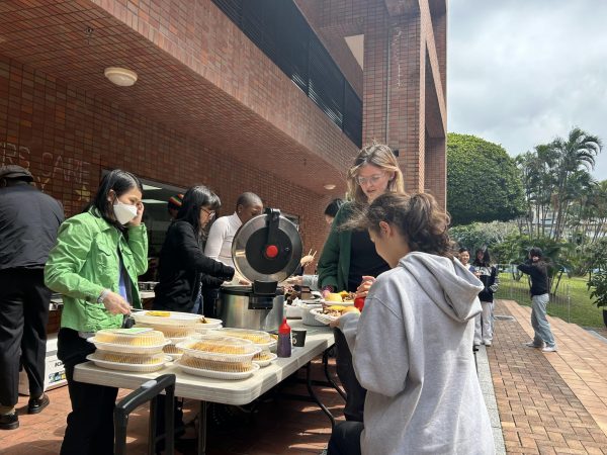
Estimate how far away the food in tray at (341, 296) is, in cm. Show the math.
Opposite edges: (323, 296), (354, 297)
Actual size: about 19.1 cm
Size in the image = sqrt((354 - 323)^2 + (297 - 296)^2) = 31 px
Focal length: about 470 px
Distance from the camera = focal length * actual size / size in the image = 470 * 19.1 / 31 = 289.6 cm
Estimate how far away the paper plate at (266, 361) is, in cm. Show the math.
Opposite edges: (253, 362), (276, 355)
Actual size: about 11.2 cm
Size in the image = sqrt((276 - 253)^2 + (362 - 355)^2) = 24 px
Distance from the camera = focal length * actual size / size in the image = 470 * 11.2 / 24 = 219.3 cm
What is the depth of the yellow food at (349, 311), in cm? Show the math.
Opposite edges: (342, 313), (360, 311)
Actual size: about 9.4 cm
Size in the image = sqrt((360 - 342)^2 + (313 - 311)^2) = 18 px
Distance from the camera = focal length * actual size / size in the image = 470 * 9.4 / 18 = 245.4 cm
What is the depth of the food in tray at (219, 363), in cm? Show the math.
Opposite edges: (178, 360), (252, 366)
Actual size: about 31.2 cm
Size in the image = sqrt((252 - 178)^2 + (366 - 360)^2) = 74 px
Distance from the camera = focal length * actual size / size in the image = 470 * 31.2 / 74 = 198.2 cm
